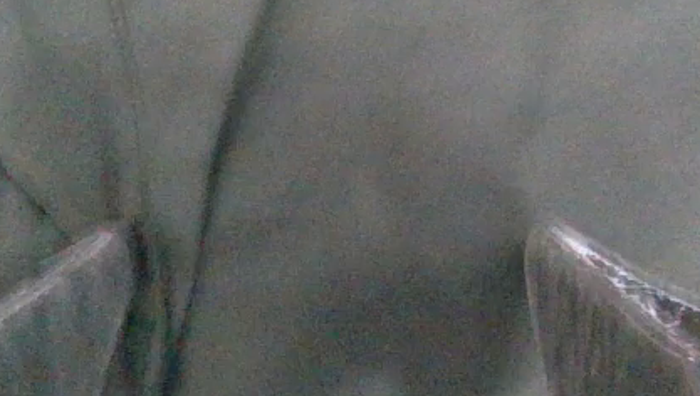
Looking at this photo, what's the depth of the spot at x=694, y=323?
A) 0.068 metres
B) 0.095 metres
B
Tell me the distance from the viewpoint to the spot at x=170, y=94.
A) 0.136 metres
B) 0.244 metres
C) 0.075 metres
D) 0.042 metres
A
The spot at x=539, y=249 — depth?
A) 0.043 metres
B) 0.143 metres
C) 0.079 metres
B
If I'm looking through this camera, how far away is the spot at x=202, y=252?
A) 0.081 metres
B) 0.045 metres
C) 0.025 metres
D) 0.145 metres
D
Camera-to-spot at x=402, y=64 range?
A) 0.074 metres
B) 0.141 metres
B
